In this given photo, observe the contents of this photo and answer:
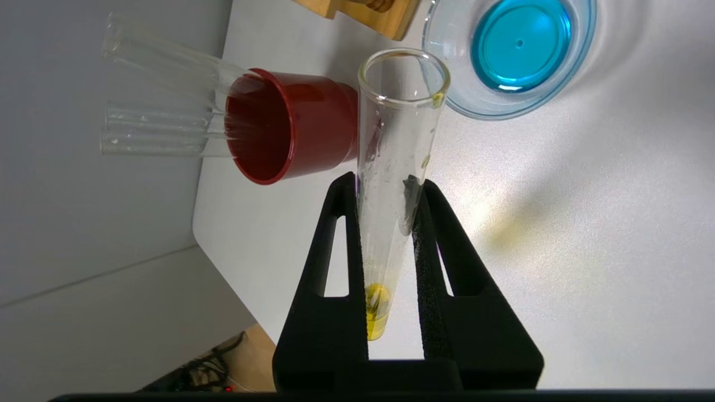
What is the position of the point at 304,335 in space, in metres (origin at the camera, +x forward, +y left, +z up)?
(0.074, 0.010, -0.028)

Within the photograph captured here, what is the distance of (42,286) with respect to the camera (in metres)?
0.44

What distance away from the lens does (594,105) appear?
20.3cm

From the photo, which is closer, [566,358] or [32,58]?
[566,358]

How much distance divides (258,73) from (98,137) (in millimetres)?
253

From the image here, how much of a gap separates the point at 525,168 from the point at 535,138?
0.02 meters

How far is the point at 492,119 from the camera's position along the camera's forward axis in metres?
0.21

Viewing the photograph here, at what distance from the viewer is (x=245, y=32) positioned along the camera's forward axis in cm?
38.8

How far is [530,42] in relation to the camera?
0.711 ft

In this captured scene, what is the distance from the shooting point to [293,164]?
24.9 centimetres

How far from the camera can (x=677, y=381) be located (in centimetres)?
20.2

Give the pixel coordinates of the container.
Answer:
(452, 99)

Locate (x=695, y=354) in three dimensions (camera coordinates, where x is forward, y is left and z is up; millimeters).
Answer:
(194, -185, -85)

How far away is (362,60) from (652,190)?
0.715 ft

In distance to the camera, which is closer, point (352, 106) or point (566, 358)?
point (566, 358)

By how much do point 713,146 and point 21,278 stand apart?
24.70 inches

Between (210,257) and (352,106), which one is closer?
(352,106)

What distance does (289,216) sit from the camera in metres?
0.40
